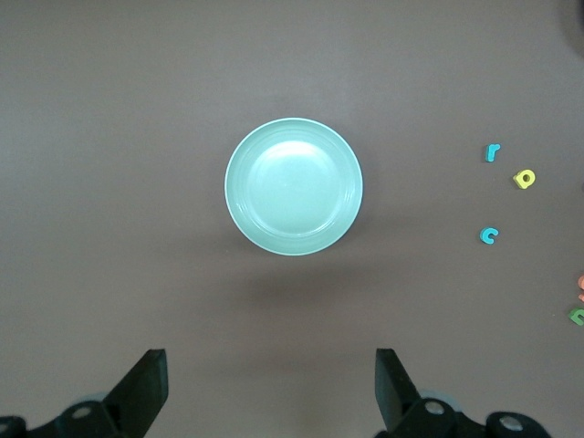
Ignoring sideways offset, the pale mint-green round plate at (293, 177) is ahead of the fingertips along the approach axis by 0.366 meters.
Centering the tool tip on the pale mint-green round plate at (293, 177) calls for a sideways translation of 0.007 meters right.
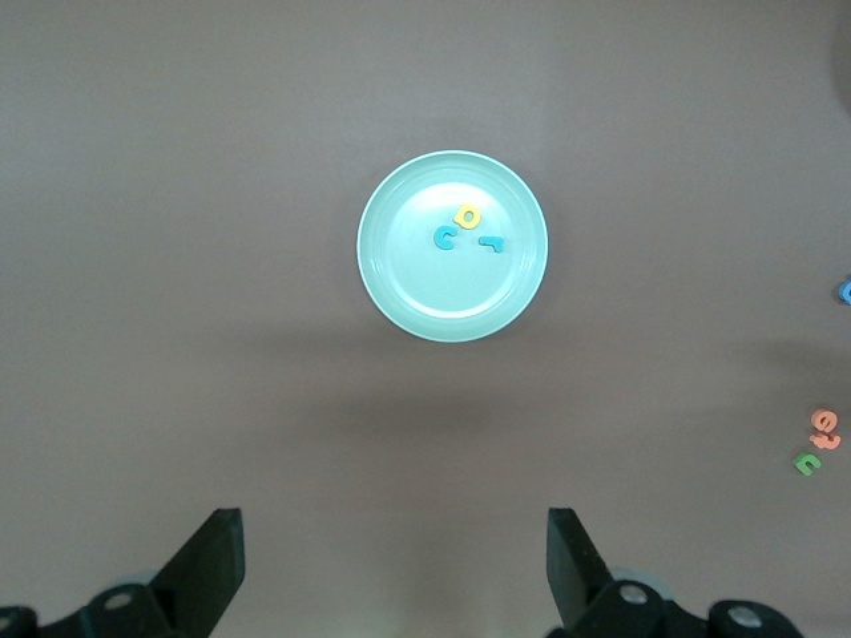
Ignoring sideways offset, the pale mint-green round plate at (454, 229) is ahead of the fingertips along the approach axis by 0.393 meters.
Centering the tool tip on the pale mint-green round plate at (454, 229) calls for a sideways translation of 0.035 meters right.
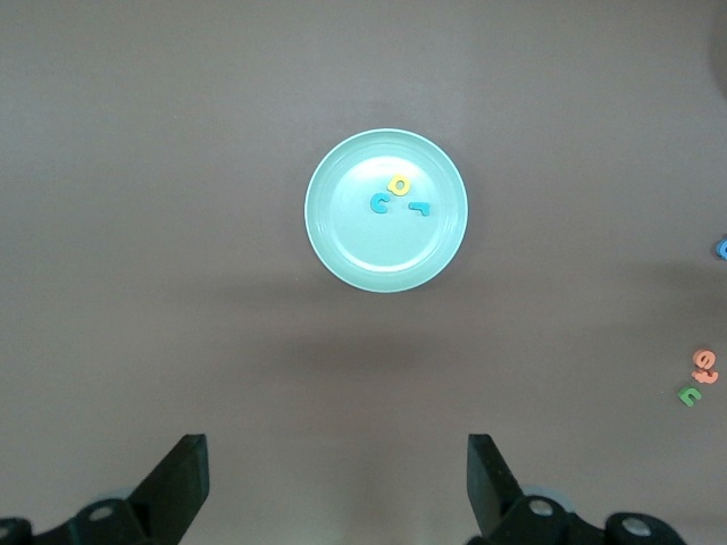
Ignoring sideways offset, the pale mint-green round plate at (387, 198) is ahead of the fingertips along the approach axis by 0.394 meters.
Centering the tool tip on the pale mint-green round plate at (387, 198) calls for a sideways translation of 0.035 meters right.
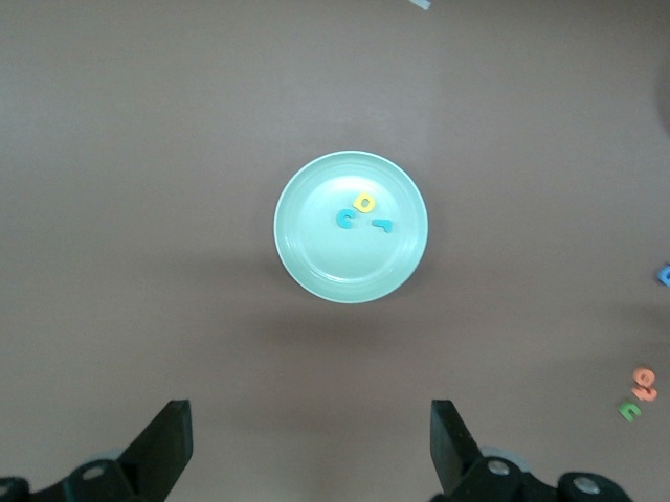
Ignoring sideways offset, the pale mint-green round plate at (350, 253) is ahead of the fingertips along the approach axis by 0.385 meters.
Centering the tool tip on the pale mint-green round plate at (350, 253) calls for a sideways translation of 0.026 meters right.
